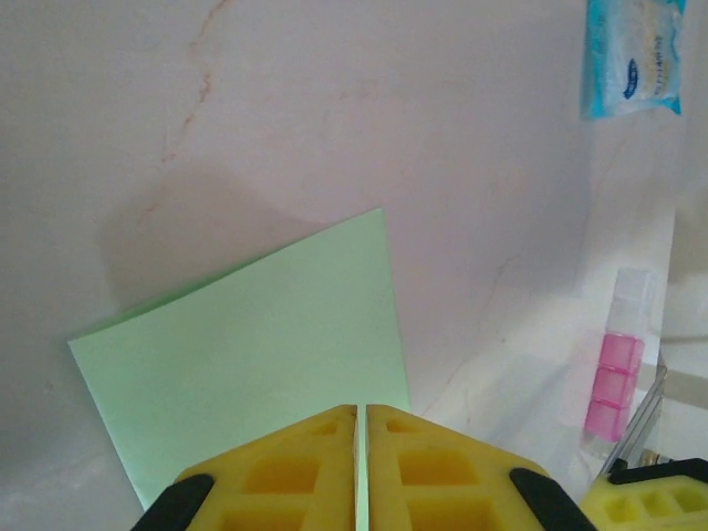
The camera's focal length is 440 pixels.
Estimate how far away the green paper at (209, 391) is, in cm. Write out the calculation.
Physical size ≈ 9.8 cm
Edge pixels: (109, 434), (395, 312)
Size in pixels = √((395 - 109)² + (434 - 312)²) = 311 px
Depth = focal length · physical size / size in pixels = 440 · 9.8 / 311 = 13.9 cm
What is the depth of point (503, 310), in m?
0.226
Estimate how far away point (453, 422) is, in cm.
20.7
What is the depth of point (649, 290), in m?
0.358
